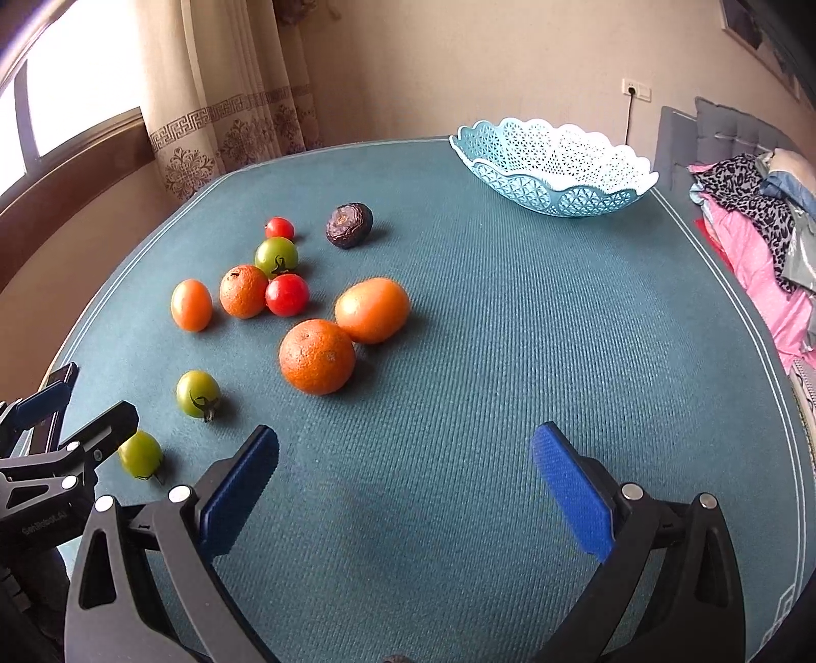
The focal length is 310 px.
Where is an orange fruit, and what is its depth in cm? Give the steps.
Pixel: (315, 355)
Opposite edges: (290, 383), (343, 331)
Span in pixels = sqrt((343 - 290)^2 + (383 - 331)^2) = 74 px
Physical span: about 3.7 cm
Distance from the camera = focal length * physical span / span in pixels = 310 * 3.7 / 74 = 15.5 cm
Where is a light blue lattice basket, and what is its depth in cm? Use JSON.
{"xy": [565, 171], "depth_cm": 31.0}
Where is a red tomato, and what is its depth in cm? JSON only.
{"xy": [287, 291], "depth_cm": 19.2}
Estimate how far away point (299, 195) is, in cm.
35.1
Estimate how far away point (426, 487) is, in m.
0.126
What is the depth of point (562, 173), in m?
0.311
